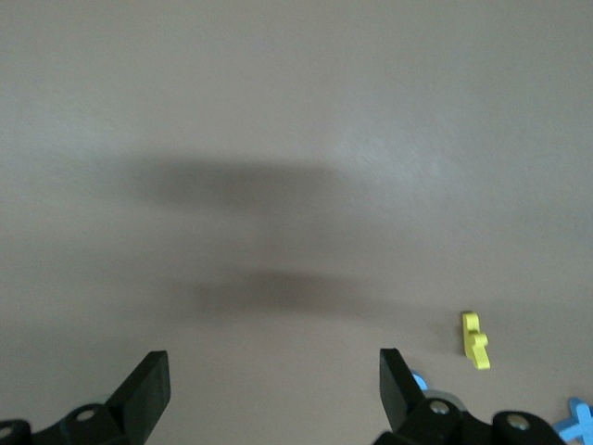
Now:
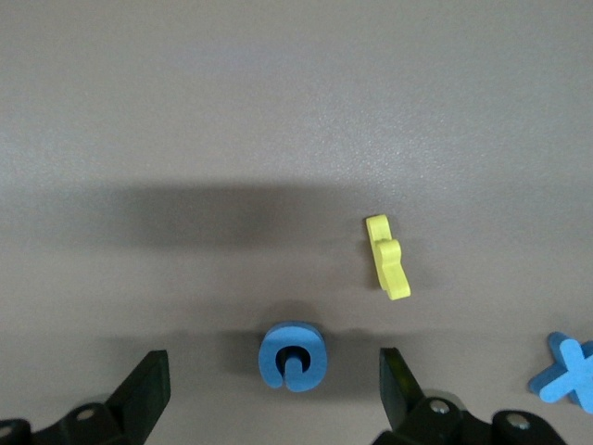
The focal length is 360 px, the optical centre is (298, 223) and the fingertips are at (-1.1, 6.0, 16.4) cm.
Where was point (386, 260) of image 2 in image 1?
[476, 344]
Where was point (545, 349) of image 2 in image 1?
[565, 406]
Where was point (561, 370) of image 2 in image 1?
[574, 422]
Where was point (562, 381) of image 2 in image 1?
[574, 429]
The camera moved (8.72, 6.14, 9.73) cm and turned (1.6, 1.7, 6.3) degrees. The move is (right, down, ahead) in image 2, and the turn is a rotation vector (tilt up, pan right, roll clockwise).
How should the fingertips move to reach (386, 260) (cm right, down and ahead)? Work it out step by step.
In image 1: (476, 344)
Lens distortion: small
Corrected for the turn = (476, 344) rotated by (-1.6, -1.7, -6.3) degrees = (477, 334)
Disparity in x = 477 - 386 = 91 px
Pixels from centre = 477 - 298 = 179 px
Depth = (focal length * move right - pixels from centre * move ahead) / disparity = (360 * 8.72 - 179 * 9.73) / 91 = (3139.2 - 1741.67) / 91 = 1397.53 / 91 = 15.4 cm
Right of the camera = (x - centre x) * depth / focal length = (386 - 298) * 15.4 / 360 = 3.8 cm
Down from the camera = (y - centre y) * depth / focal length = (260 - 223) * 15.4 / 360 = 1.6 cm
Offset = (right, down, depth) - fingertips = (3.8, 1.6, 15.4) - (-1.1, 6.0, 16.4) = (4.9, -4.4, -1.0) cm
Would closing now pinch that exact spot? no
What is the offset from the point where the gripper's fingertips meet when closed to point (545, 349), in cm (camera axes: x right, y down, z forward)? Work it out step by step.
In image 1: (565, 406)
Lens distortion: small
Corrected for the turn = (565, 406) rotated by (-1.6, -1.7, -6.3) degrees = (571, 385)
Disparity in y = 385 - 349 = 36 px
Pixels from centre = 385 - 223 = 162 px
Depth = (focal length * move down - pixels from centre * move ahead) / disparity = (360 * 6.14 - 162 * 9.73) / 36 = (2210.4 - 1576.26) / 36 = 634.14 / 36 = 17.6 cm
Right of the camera ≈ 12.3 cm
Down from the camera ≈ 6.2 cm
Offset = (right, down, depth) - fingertips = (12.3, 6.2, 17.6) - (-1.1, 6.0, 16.4) = (13.4, 0.2, 1.2) cm
Would closing now pinch that exact spot? no
